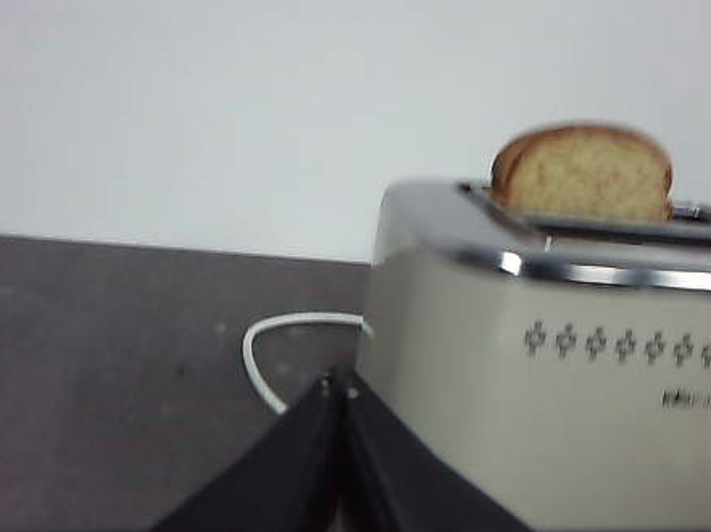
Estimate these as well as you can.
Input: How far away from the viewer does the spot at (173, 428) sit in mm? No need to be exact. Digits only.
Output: 482
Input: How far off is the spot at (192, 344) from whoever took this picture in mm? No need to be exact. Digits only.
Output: 599
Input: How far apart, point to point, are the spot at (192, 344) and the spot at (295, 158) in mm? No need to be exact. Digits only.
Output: 273
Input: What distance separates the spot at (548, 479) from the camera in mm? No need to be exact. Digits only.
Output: 344
